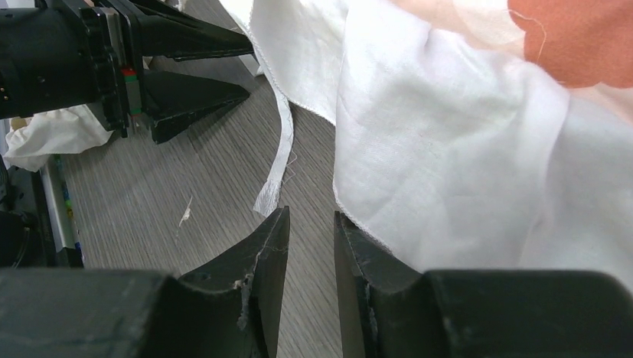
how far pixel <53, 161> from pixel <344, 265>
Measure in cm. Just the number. 36.5
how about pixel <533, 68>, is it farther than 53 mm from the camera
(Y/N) Y
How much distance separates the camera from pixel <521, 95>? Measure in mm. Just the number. 89
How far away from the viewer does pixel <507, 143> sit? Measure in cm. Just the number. 9.0
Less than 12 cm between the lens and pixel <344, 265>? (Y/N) Y
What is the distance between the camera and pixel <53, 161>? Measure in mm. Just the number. 332
